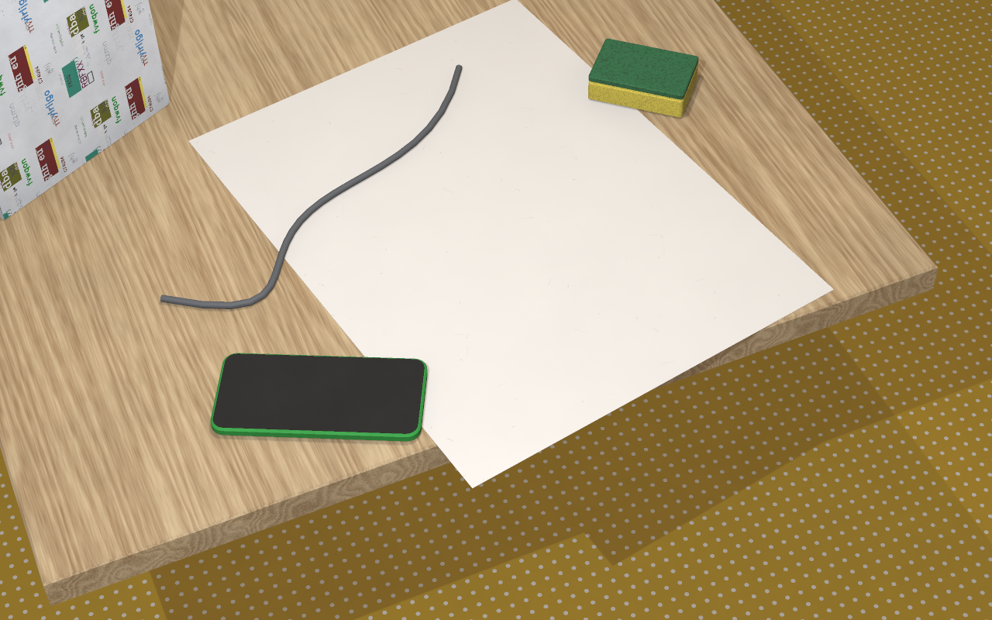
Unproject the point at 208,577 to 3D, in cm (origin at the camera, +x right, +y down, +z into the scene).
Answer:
(-33.0, 30.8, 203.1)

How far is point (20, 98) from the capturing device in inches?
56.14

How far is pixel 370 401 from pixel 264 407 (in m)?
0.080

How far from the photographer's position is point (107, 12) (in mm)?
1457

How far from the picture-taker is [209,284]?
56.16 inches

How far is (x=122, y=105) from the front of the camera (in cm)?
152.6

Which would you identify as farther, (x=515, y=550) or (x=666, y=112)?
(x=515, y=550)

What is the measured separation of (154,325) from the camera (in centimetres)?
139.8

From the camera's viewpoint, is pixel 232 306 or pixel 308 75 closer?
pixel 232 306

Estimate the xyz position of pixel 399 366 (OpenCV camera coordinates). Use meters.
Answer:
(-0.074, 0.044, 1.352)

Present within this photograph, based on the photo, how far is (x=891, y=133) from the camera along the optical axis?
250.6 cm

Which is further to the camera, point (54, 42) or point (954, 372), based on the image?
point (954, 372)

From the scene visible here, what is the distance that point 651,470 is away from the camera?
2.119 m

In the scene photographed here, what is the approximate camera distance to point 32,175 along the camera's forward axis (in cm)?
148.0

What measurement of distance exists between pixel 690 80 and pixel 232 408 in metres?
0.505

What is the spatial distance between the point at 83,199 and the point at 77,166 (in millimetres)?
40

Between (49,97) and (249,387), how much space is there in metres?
0.315

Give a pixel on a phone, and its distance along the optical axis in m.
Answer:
[320, 397], 1.334 m
